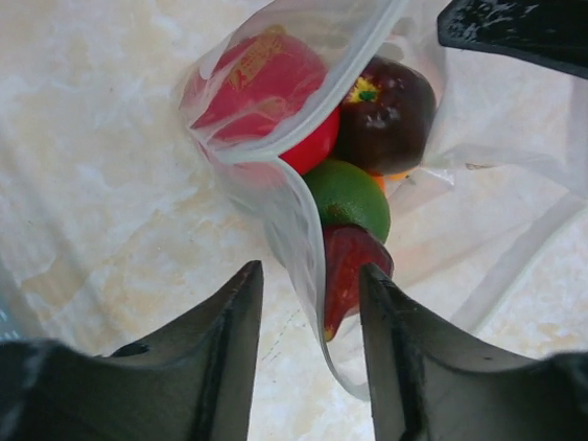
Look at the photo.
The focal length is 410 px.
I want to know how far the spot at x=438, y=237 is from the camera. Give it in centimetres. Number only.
37.7
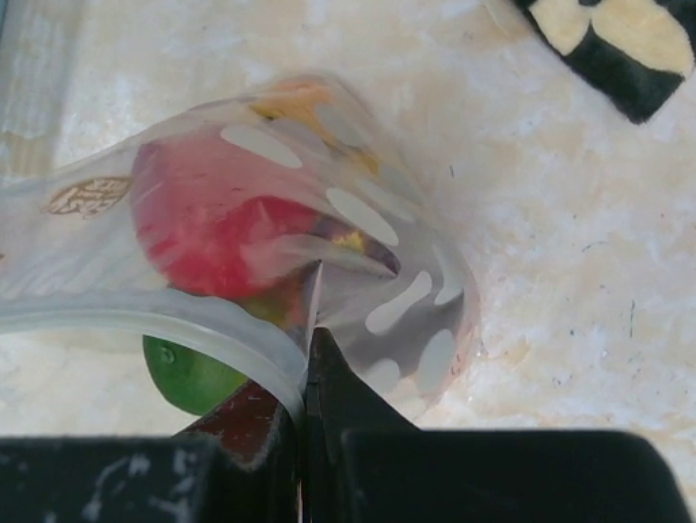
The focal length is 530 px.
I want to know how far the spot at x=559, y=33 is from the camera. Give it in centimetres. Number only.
31.4
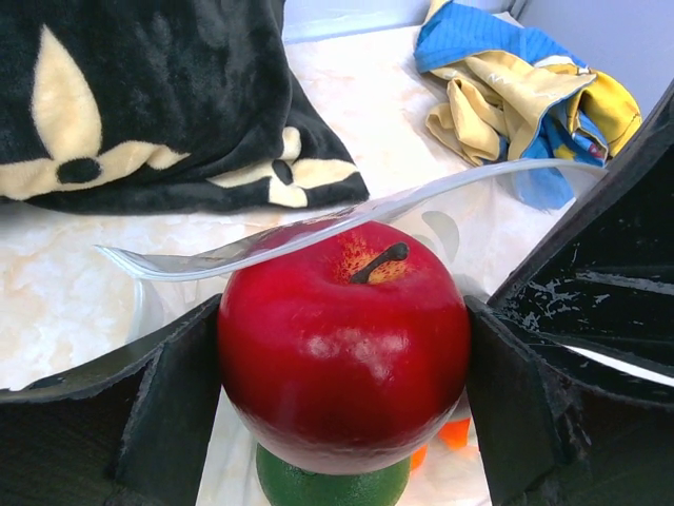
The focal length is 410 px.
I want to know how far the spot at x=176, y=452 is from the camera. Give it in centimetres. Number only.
10.0
